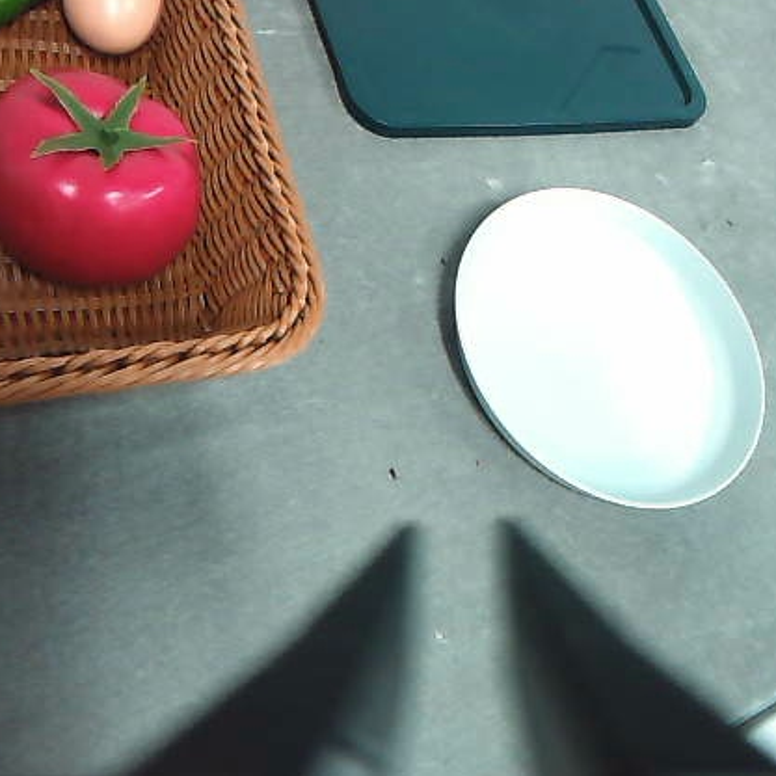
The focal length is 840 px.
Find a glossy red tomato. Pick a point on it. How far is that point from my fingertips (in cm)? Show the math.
Where the fingertips would meet: pixel (467, 544), depth ≈ 12.3 cm
Glossy red tomato: pixel (101, 214), depth ≈ 30.3 cm
Ahead = object depth - fingertip depth = 30.3 - 12.3 = 18.0 cm
Right of the fingertips ≈ -13.0 cm
Down from the fingertips ≈ -7.5 cm
Straight-line distance = √(ahead² + right² + down²) = √(18.0² + (-13.0)² + (-7.5)²) = 23.4 cm
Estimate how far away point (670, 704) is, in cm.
7.7
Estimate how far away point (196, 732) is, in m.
0.074
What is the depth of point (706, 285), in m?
0.499
